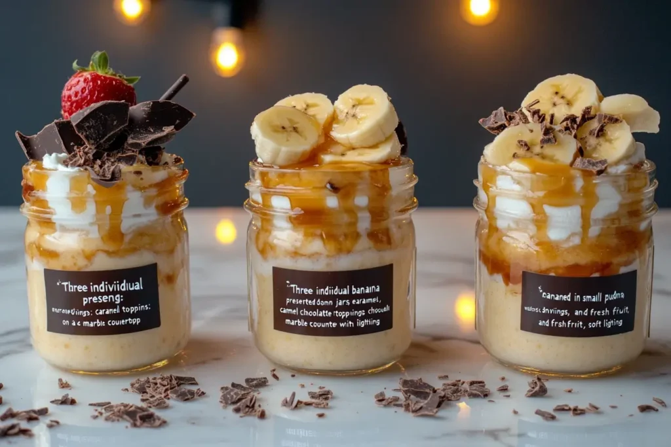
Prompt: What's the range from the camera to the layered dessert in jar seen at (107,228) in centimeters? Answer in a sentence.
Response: From where the picture was taken, the layered dessert in jar seen at (107,228) is about 55.7 centimeters away.

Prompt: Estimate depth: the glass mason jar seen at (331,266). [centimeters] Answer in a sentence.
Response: The camera's distance to the glass mason jar seen at (331,266) comes out to 55.6 centimeters.

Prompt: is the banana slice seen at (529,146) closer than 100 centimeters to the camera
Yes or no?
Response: yes

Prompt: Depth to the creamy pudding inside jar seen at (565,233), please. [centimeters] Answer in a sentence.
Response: Looking through the camera, the creamy pudding inside jar seen at (565,233) is about 54.9 centimeters away.

